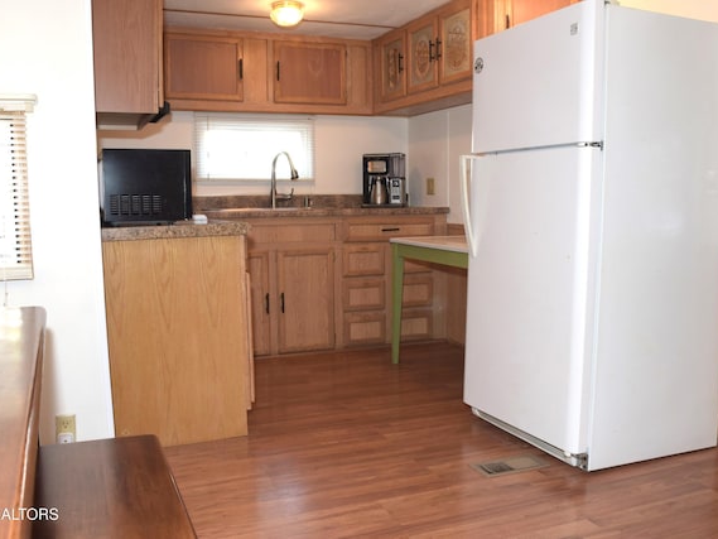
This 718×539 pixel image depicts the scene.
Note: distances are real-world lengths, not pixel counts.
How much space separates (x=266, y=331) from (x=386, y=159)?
1.53m

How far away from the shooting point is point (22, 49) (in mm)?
2244

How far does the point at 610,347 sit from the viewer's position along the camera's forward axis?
239cm

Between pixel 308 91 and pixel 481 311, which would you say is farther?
pixel 308 91

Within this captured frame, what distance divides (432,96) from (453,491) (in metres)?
2.49

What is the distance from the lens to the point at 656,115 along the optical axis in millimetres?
2387

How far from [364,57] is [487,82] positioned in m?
2.07

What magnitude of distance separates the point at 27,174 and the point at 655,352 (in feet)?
7.65

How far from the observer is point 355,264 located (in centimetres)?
435

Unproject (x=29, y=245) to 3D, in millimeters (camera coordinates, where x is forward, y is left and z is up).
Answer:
(2314, 1150, 84)

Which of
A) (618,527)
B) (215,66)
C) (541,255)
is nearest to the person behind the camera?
(618,527)

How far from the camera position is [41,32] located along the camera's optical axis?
2.25 metres

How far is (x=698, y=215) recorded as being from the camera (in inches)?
99.5

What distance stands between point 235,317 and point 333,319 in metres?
1.67

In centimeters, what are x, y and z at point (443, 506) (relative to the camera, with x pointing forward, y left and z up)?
(215, -27, -76)

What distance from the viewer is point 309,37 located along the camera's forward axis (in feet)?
14.6

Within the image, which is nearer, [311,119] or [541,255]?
[541,255]

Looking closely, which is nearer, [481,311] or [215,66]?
[481,311]

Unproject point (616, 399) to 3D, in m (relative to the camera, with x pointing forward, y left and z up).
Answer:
(2.42, -0.93, -0.47)

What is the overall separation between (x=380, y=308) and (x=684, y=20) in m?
2.56

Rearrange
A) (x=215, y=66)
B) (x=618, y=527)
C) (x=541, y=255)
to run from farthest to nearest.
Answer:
(x=215, y=66) > (x=541, y=255) > (x=618, y=527)

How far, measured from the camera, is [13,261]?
90.6 inches

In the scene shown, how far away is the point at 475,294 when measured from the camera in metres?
2.91
